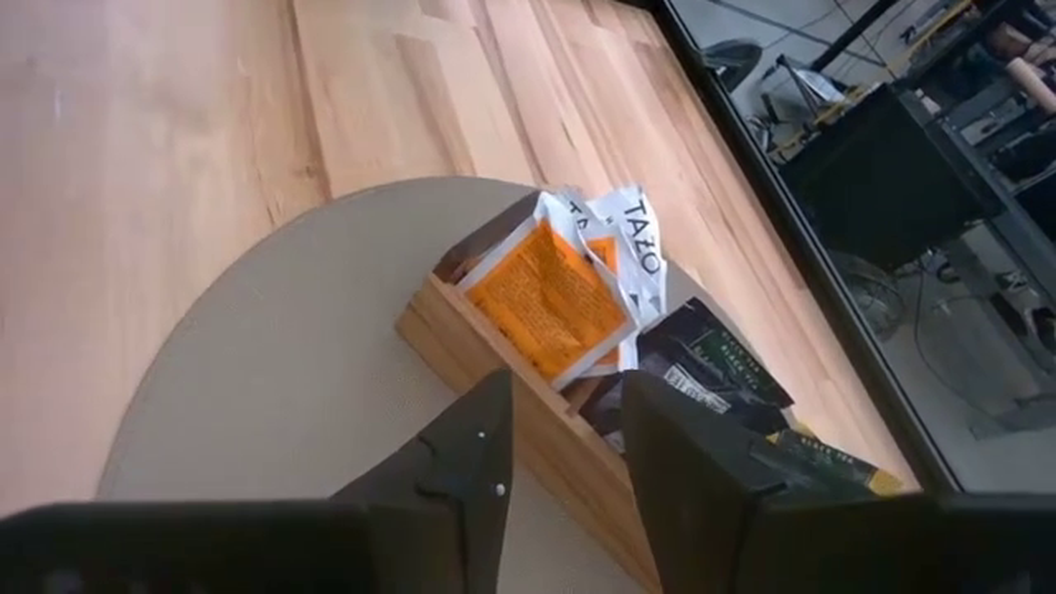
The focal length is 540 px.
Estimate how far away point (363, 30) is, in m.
0.351
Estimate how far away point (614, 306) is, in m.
0.220
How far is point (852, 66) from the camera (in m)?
3.061
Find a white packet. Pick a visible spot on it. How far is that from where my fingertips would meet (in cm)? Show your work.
Where the fingertips would meet: at (576, 390), depth ≈ 10.9 cm
White packet: at (540, 286), depth ≈ 22.7 cm
Forward = object depth - fingertip depth = 22.7 - 10.9 = 11.8 cm
Right of the fingertips ≈ -0.4 cm
Down from the fingertips ≈ -2.4 cm
Distance = sqrt(forward^2 + right^2 + down^2) = sqrt(11.8^2 + (-0.4)^2 + (-2.4)^2) = 12.0 cm
